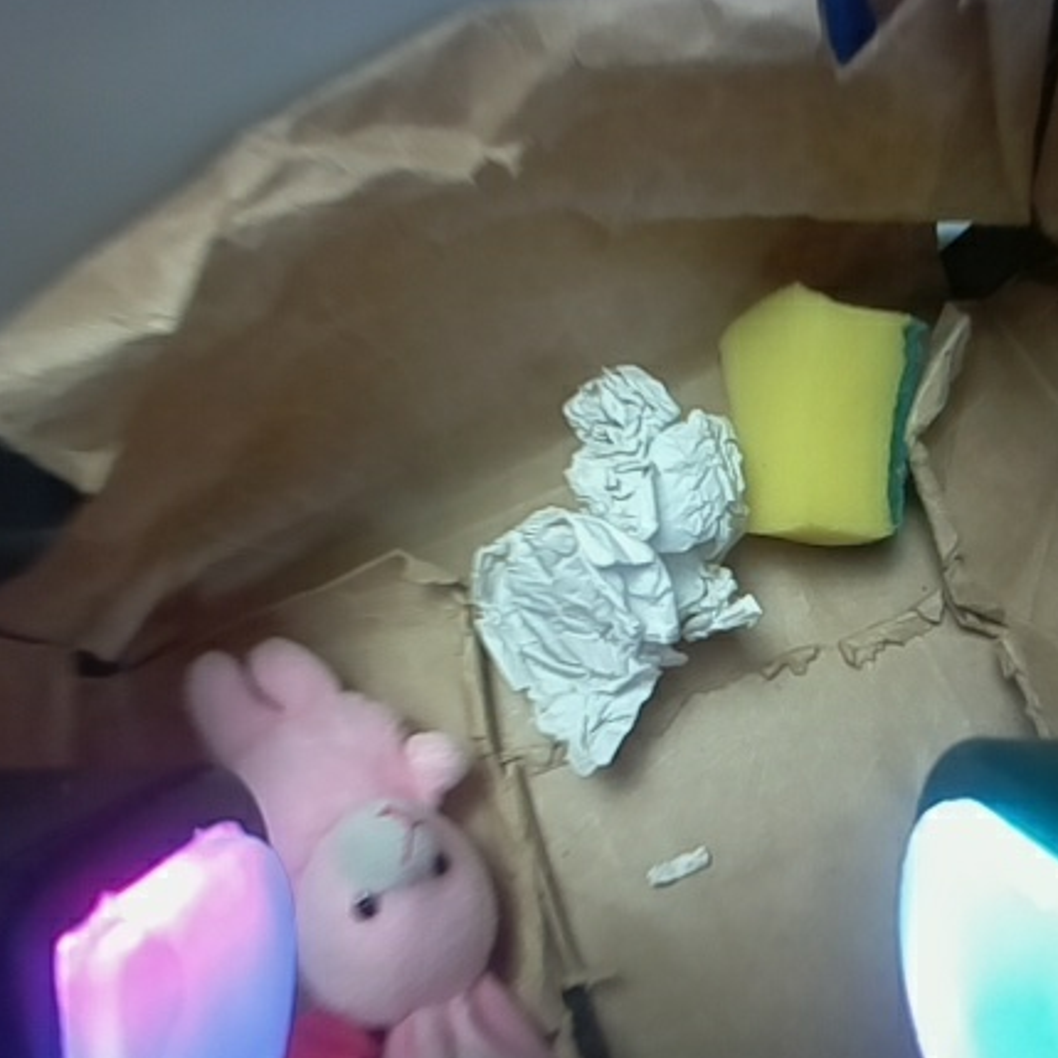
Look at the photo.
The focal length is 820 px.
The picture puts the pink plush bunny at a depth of 5.5 inches.
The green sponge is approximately 1.4 inches in width.
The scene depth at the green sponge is 6.6 inches.
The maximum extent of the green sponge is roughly 2.0 inches.
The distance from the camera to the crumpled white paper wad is 5.5 inches.
